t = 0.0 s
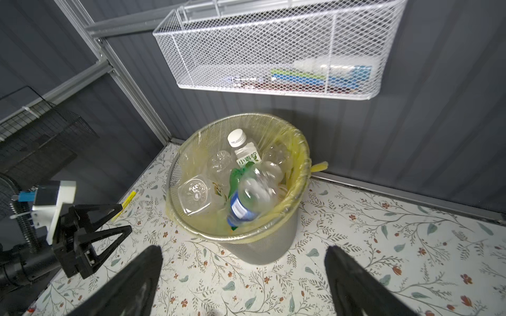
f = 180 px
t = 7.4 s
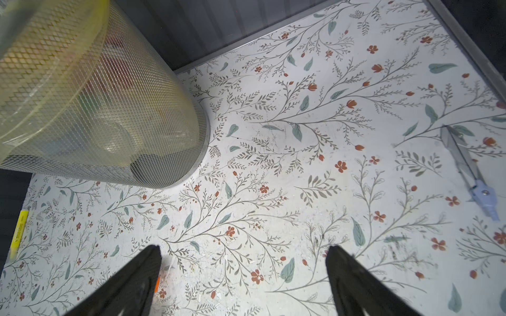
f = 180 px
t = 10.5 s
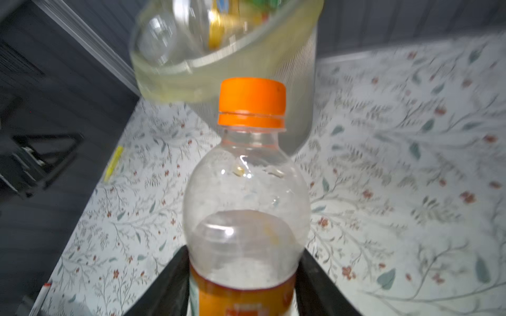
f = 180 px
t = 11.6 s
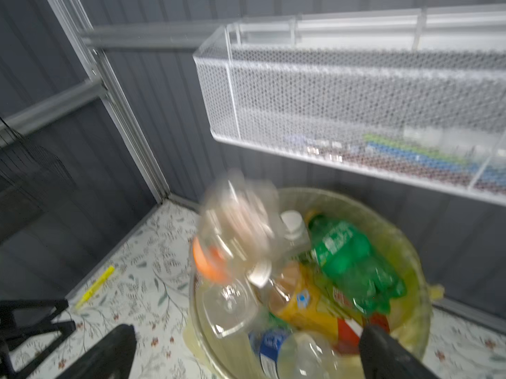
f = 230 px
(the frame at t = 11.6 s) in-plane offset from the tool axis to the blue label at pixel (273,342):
right 2 cm, down 15 cm
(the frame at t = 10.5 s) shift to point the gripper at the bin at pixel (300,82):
right 8 cm, up 6 cm
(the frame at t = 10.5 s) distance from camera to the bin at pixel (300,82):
25 cm
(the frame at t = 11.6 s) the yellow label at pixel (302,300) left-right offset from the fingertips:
right 6 cm
